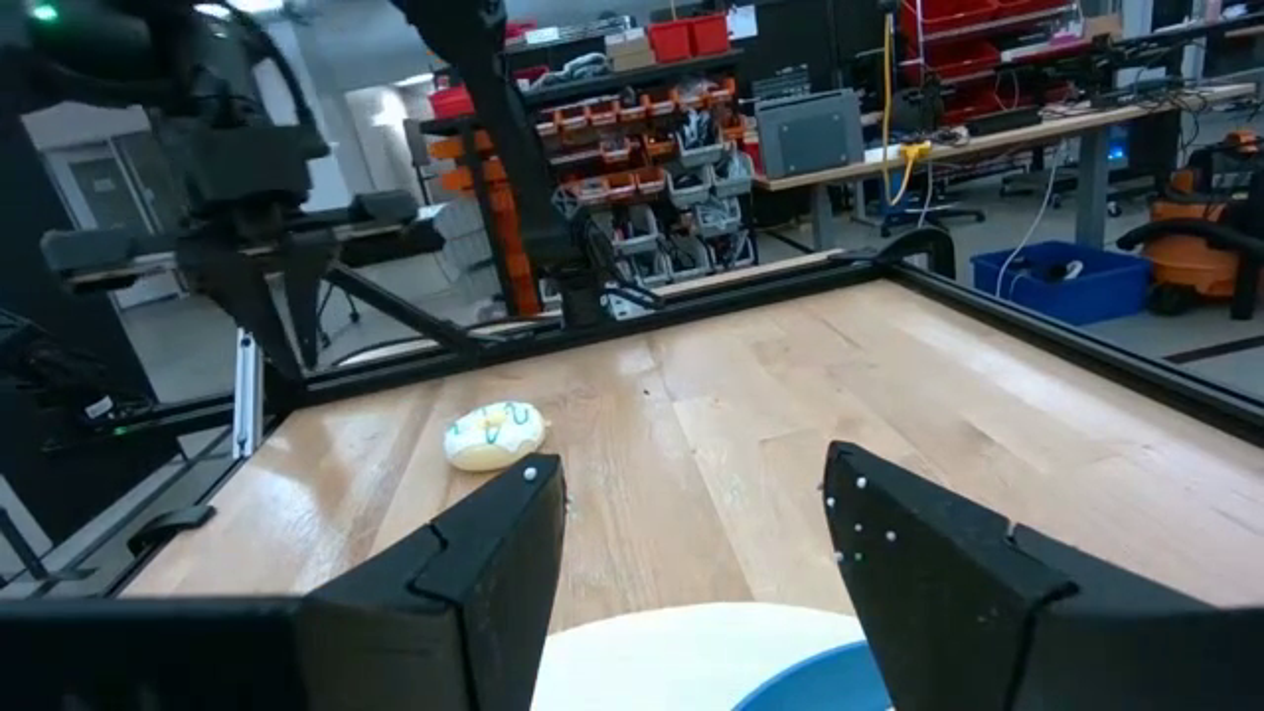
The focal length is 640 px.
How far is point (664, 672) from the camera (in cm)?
28.3
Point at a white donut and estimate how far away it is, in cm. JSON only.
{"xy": [492, 433], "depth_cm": 49.9}
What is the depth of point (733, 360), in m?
0.61
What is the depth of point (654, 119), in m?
2.16
